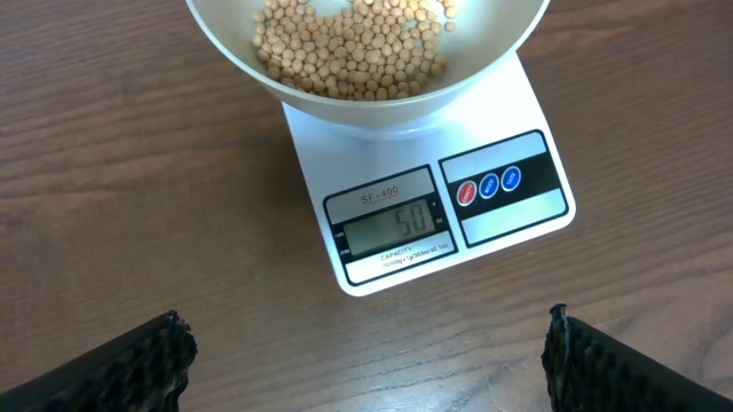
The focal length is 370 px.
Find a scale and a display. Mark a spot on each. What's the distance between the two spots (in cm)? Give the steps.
Scale: pixel (439, 189), depth ≈ 22.2 cm
Display: pixel (397, 224), depth ≈ 22.0 cm
Offset across the image ≈ 3.2 cm
Depth offset = 22.2 - 22.0 = 0.2 cm
Straight-line distance = sqrt(offset across the image^2 + depth offset^2) = sqrt(3.2^2 + 0.2^2) = 3.2 cm
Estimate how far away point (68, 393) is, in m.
0.059
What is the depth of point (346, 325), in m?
0.227
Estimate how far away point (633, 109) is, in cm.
25.2
